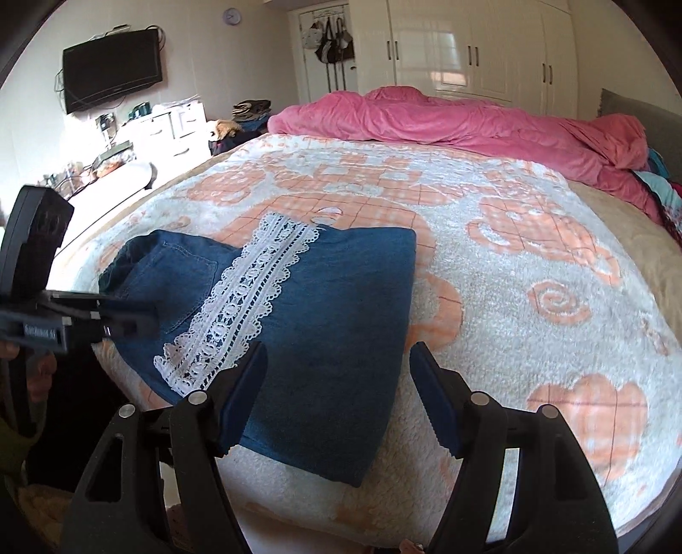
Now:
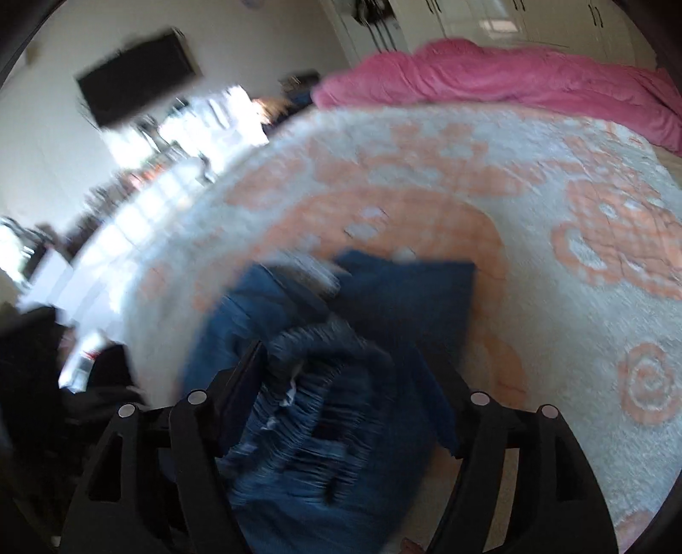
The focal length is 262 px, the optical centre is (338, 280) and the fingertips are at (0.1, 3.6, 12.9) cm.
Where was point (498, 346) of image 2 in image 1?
[436, 280]
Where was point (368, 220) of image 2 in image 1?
[327, 214]
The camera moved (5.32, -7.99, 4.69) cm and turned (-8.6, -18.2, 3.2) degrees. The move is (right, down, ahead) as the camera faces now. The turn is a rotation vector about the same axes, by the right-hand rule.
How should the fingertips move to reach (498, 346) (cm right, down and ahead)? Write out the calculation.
Same point in image 1: (436, 280)
Lens distortion: too large to triangulate
Depth ~ 14.0 cm
Right of the camera ~ 10.1 cm
Down from the camera ~ 4.2 cm
Offset = (right, down, depth) - fingertips = (10.1, 4.2, 14.0) - (0.1, 3.6, 12.9) = (10.0, 0.6, 1.1) cm
Between the fingers? no
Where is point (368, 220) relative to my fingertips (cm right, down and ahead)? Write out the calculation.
Same point in image 1: (327, 214)
Lens distortion: small
Without the rotation = (327, 214) rotated by (8.6, 18.2, -3.2) degrees = (409, 165)
Parallax in y = 165 - 220 = -55 px
Pixels from centre = 165 - 280 = -115 px
Depth = (focal length * move down - pixels from centre * move ahead) / parallax = (262 * (-7.99) - (-115) * 4.69) / (-55) = (-2093.38 - (-539.35)) / (-55) = -1554.03 / (-55) = 28.3 cm
Right of the camera = (x - centre x) * depth / focal length = (368 - 338) * 28.3 / 262 = 3.2 cm
Down from the camera = (y - centre y) * depth / focal length = (220 - 280) * 28.3 / 262 = -6.5 cm
Offset = (right, down, depth) - fingertips = (3.2, -6.5, 28.3) - (0.1, 3.6, 12.9) = (3.1, -10.1, 15.4) cm
Between the fingers? no
